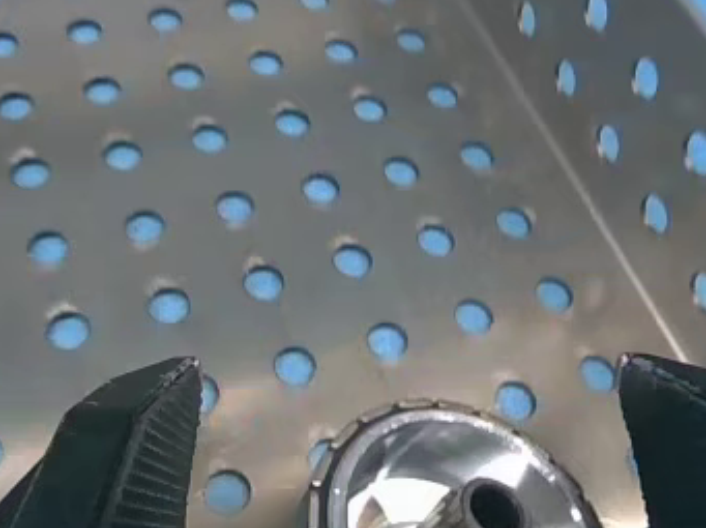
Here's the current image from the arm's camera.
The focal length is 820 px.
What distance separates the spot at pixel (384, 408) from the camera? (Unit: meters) 0.114 meters
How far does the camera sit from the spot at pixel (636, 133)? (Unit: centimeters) 17.1 centimeters
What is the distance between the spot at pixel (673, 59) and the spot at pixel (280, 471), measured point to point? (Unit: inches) 4.2 inches
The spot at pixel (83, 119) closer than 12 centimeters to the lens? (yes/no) no
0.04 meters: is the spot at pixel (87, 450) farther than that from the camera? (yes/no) yes
